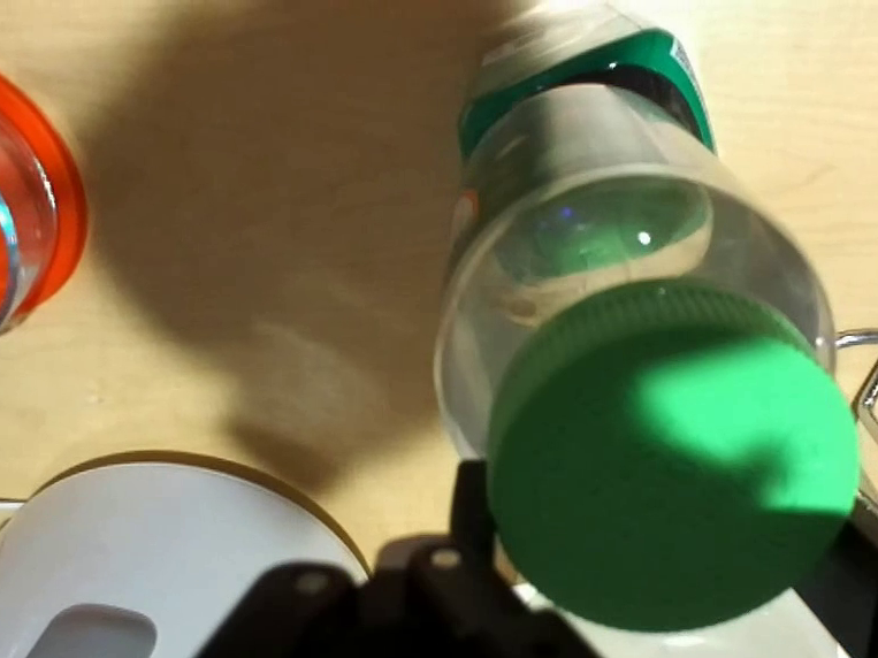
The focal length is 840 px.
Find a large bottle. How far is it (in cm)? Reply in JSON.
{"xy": [641, 398], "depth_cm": 12.4}
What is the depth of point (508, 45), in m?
0.422
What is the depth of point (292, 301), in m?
0.505
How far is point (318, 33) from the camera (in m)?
0.434
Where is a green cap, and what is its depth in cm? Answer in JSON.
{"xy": [672, 481], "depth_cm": 13.0}
